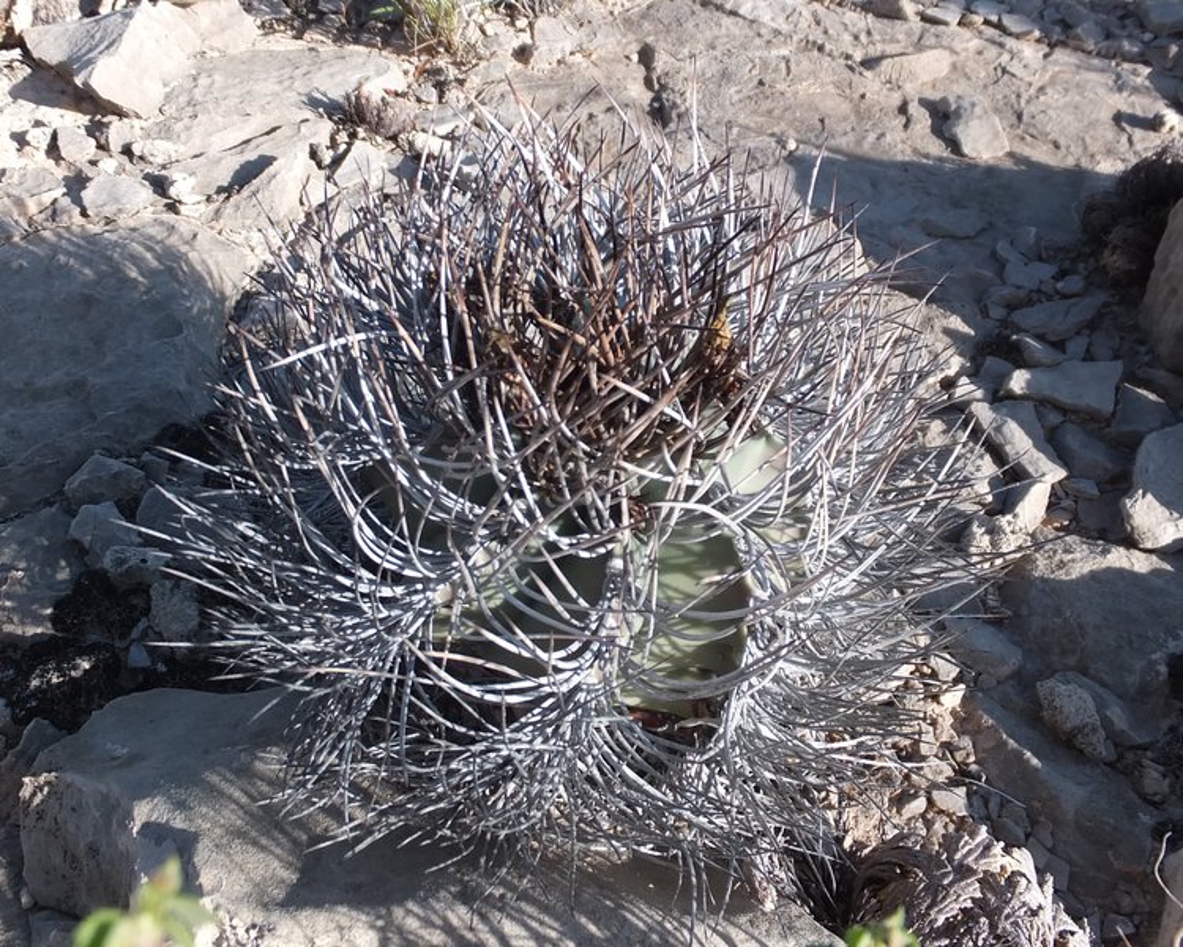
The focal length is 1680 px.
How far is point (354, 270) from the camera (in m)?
0.595
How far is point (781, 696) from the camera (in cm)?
55.2
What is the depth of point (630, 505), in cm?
52.3
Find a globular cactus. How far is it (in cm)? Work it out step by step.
Pixel: (576, 509)
Opposite edges: (355, 218), (828, 849)
Apparent span = sqrt((828 - 355)^2 + (849 - 218)^2) = 789 px
Physical span ≈ 25.6 cm
Distance = focal length * physical span / apparent span = 1680 * 25.6 / 789 = 54.5 cm
